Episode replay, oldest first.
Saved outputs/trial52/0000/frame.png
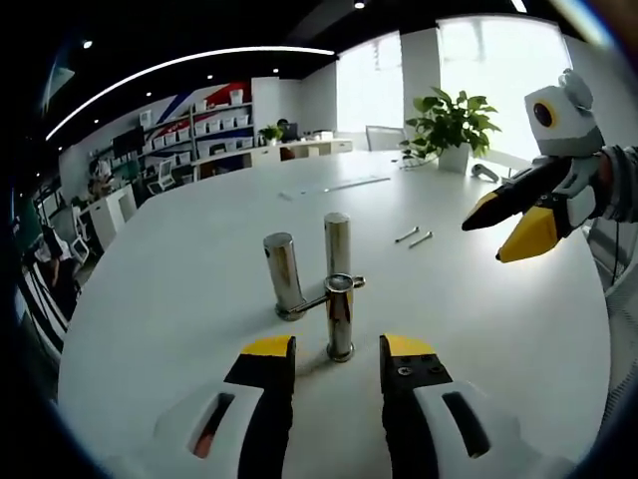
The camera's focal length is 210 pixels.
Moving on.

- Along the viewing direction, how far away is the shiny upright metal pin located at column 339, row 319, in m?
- 0.101 metres.
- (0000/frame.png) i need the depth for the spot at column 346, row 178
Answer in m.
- 0.552 metres.
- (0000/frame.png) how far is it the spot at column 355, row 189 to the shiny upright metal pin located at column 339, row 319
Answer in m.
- 0.392 metres.
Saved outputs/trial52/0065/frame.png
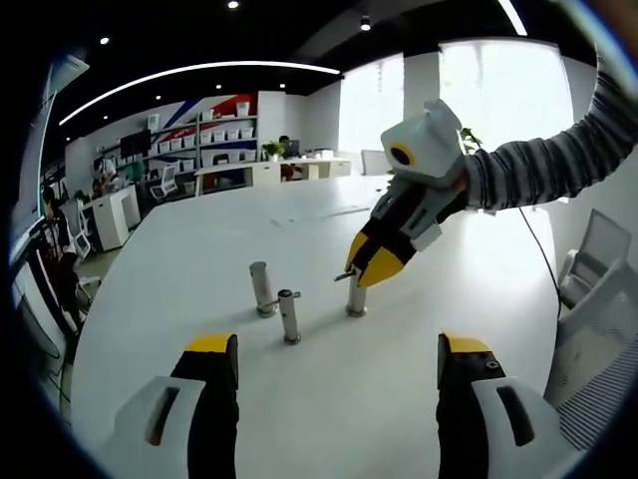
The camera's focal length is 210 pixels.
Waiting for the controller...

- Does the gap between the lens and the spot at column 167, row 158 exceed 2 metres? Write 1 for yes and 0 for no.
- 1
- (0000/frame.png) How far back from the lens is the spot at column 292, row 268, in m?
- 0.137 metres.
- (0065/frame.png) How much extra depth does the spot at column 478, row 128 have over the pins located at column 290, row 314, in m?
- 1.632 metres.
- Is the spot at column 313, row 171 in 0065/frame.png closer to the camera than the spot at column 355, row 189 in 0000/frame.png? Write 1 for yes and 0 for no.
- 0
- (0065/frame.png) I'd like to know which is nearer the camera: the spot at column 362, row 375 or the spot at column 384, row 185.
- The spot at column 362, row 375.
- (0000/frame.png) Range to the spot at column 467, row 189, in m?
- 0.485 metres.
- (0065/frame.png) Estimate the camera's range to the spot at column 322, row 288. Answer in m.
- 0.282 metres.
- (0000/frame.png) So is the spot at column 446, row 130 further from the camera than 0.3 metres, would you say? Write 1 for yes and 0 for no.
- 1
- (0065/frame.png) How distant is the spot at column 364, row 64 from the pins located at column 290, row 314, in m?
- 4.600 metres.
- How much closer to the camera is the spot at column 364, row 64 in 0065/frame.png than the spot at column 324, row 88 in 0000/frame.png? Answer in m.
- 0.948 metres.
